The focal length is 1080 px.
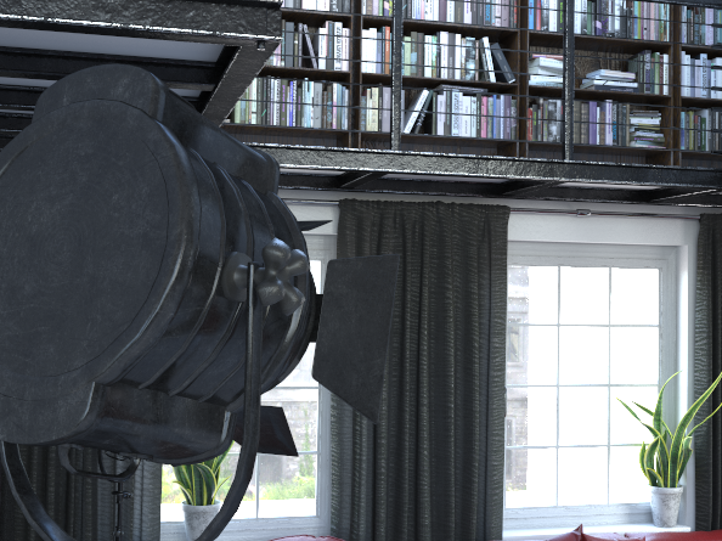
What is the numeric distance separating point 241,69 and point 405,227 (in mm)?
3001

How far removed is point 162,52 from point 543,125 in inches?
125

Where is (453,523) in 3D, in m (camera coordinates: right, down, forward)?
(0.49, 1.32, 5.62)

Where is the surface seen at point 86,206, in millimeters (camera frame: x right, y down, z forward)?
(-264, -62, 1050)

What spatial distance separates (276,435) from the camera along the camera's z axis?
133 cm

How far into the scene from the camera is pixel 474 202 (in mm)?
5823

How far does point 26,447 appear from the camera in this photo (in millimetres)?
5179

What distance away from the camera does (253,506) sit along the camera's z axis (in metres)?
5.65

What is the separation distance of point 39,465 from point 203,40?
3.34 metres

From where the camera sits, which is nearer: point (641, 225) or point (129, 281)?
point (129, 281)

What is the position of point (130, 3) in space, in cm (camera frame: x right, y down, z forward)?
(-49, -57, 232)

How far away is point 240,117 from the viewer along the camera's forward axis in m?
5.27

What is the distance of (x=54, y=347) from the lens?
1.02 meters

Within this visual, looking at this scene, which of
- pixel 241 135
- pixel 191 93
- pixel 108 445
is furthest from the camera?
pixel 241 135

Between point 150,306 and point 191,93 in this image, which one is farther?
point 191,93

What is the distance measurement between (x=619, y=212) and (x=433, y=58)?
138 centimetres

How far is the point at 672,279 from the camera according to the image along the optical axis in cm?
624

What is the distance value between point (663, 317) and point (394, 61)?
2.47 m

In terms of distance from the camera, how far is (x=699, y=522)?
19.8 feet

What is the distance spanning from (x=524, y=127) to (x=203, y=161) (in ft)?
15.4

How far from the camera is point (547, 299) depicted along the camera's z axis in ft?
19.9

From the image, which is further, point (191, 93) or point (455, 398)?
point (455, 398)

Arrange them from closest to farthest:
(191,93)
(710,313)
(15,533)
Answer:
(191,93), (15,533), (710,313)
